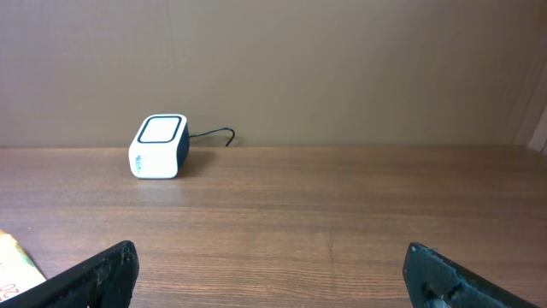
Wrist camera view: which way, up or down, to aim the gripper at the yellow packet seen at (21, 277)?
down
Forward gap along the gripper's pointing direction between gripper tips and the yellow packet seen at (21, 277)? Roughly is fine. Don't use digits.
fourteen centimetres
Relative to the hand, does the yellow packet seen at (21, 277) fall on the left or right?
left
